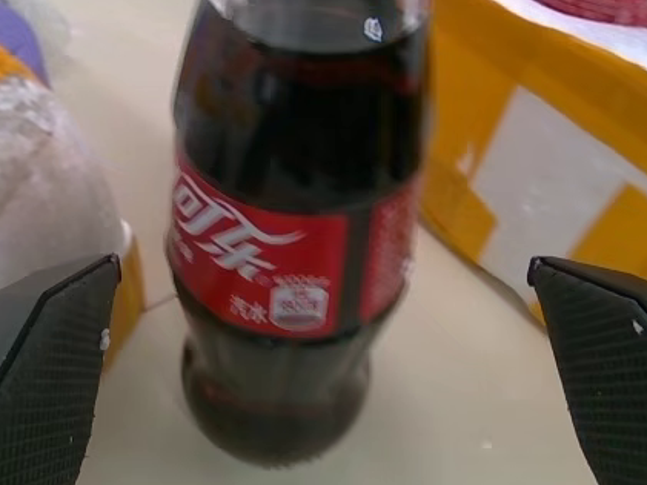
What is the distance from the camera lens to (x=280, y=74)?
3.67 inches

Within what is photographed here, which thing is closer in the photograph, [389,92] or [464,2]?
[389,92]

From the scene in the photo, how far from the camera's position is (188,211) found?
114 mm

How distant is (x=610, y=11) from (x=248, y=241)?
13.0 cm

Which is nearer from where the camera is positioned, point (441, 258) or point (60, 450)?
point (60, 450)

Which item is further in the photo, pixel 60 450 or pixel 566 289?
pixel 566 289

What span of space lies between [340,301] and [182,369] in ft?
0.280

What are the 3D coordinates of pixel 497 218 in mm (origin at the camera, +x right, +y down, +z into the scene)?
(56, -8, 203)

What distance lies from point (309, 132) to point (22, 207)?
0.243 ft

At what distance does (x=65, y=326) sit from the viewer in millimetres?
78

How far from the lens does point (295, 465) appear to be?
6.88 inches

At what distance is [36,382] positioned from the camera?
2.69 inches

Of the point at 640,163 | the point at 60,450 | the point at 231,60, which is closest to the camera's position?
the point at 60,450

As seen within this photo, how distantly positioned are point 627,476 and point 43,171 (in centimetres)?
12.7

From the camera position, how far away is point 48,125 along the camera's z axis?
13.9 cm

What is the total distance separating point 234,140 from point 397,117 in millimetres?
27

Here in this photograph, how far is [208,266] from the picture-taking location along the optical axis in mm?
118

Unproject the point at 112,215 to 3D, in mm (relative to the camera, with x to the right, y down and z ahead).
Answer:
(-60, -8, 170)

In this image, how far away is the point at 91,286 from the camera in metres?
0.089

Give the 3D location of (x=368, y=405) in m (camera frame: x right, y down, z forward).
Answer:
(0.013, 0.050, 0.189)

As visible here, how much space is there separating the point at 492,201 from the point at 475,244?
0.071 feet

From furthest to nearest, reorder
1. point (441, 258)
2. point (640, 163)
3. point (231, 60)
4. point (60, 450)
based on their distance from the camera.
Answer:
1. point (441, 258)
2. point (640, 163)
3. point (231, 60)
4. point (60, 450)

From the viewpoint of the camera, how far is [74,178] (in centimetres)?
14.8
